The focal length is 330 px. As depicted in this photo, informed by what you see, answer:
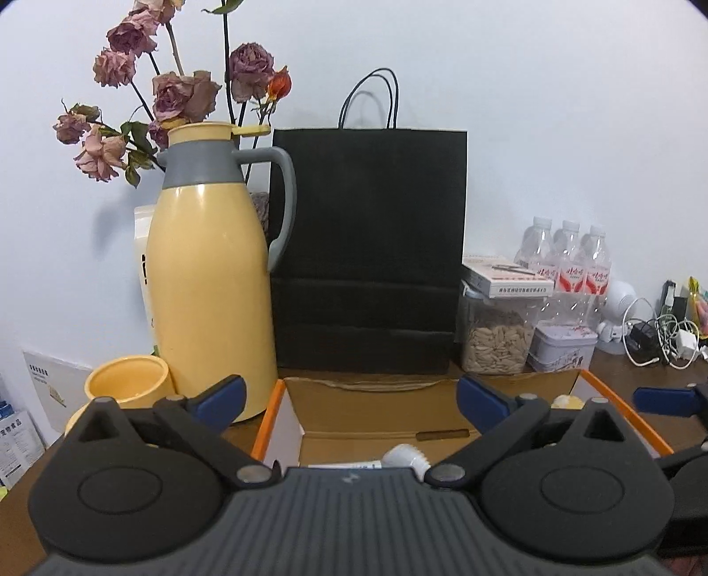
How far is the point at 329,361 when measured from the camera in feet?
1.459

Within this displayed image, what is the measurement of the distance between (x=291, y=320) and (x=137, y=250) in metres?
0.226

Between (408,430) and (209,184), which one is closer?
(209,184)

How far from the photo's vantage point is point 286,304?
0.431m

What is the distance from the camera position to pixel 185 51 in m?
0.418

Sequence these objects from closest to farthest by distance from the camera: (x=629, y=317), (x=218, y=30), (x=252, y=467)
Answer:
(x=252, y=467) < (x=218, y=30) < (x=629, y=317)

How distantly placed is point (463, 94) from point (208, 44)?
0.446 m

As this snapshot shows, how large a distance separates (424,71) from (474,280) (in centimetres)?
33.6

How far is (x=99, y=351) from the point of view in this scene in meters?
0.612

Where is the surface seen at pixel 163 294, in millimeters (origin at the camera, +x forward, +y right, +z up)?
(280, -180, 1)

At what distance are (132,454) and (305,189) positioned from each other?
38.4 centimetres

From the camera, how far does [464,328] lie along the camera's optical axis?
43.0 centimetres

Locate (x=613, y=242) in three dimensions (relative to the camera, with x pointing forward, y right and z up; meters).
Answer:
(0.474, 0.494, 0.101)

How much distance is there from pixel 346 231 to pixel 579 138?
0.451 metres

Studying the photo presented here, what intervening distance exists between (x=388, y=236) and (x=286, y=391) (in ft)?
0.730

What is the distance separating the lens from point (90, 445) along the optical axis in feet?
0.171

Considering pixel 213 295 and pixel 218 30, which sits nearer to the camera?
pixel 213 295

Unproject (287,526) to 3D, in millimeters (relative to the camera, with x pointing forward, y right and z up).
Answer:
(43, -10, -37)

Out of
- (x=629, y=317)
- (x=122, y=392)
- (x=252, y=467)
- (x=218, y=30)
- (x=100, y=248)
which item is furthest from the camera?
(x=100, y=248)

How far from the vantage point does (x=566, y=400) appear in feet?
0.710

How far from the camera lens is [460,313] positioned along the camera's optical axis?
17.43 inches

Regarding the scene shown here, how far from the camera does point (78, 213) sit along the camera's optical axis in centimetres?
52.3

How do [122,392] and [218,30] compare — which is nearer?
[122,392]
